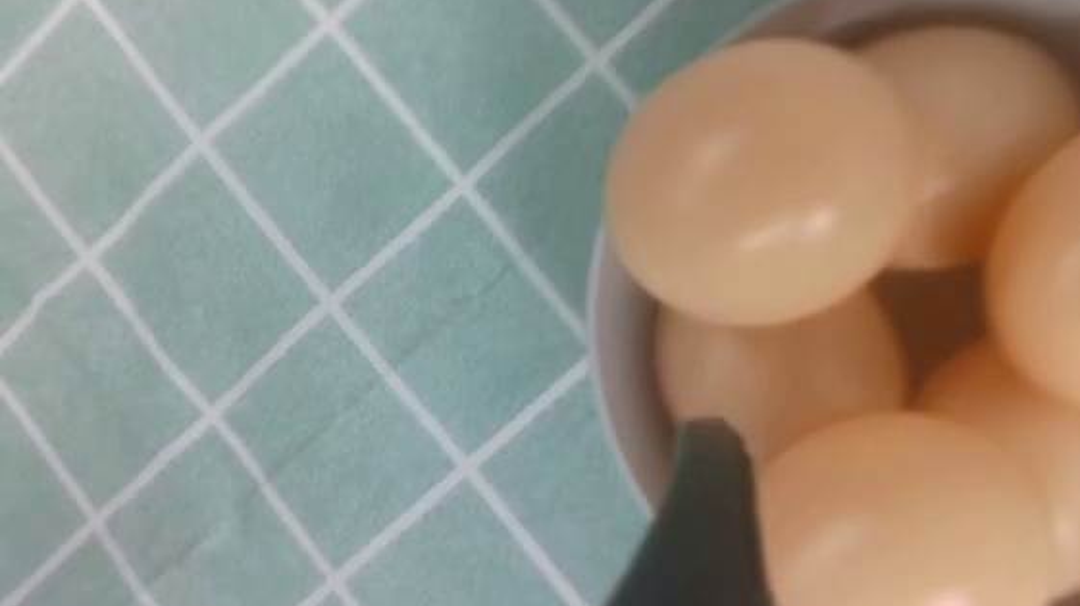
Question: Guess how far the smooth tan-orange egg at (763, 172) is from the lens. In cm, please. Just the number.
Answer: 16.8

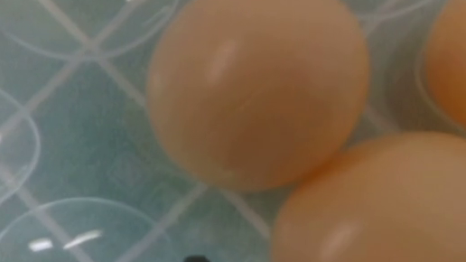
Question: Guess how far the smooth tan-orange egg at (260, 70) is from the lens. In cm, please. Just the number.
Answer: 10.1

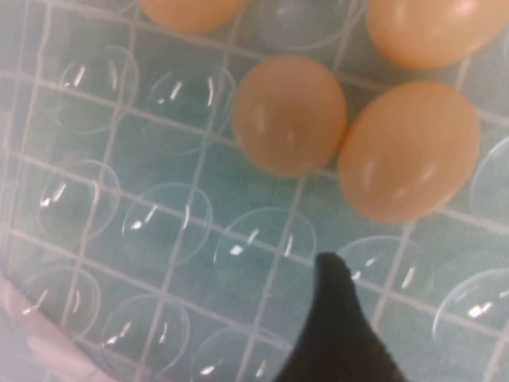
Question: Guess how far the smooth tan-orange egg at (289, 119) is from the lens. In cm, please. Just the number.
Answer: 16.7

